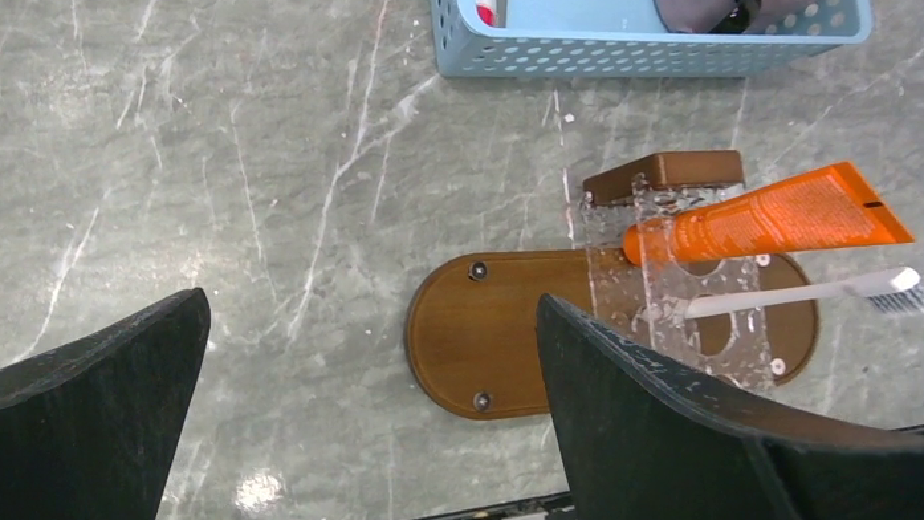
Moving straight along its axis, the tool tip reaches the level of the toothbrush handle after 8.2 centimetres.
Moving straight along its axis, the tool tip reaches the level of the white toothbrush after 3.2 centimetres.
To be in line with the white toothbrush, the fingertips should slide 18.0 centimetres to the right.
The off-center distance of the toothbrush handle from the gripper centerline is 17.4 centimetres to the right.
